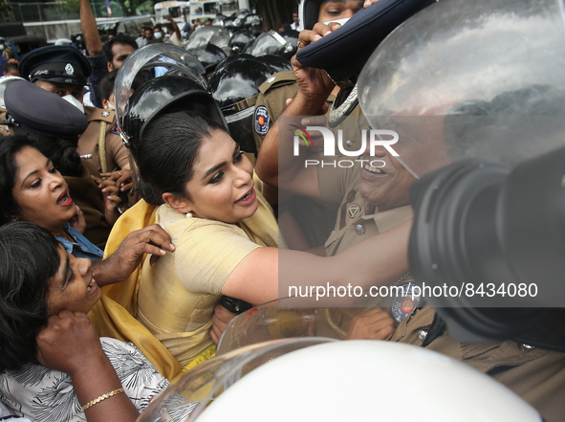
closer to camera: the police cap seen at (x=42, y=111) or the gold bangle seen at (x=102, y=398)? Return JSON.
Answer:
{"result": "gold bangle"}
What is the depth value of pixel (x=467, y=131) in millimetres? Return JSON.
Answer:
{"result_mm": 662}
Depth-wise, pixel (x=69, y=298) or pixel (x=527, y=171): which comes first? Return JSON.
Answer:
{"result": "pixel (x=527, y=171)"}
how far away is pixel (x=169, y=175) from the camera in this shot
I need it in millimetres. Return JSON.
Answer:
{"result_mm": 1158}
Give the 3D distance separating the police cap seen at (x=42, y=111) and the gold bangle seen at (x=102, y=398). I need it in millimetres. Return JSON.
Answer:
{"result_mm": 949}
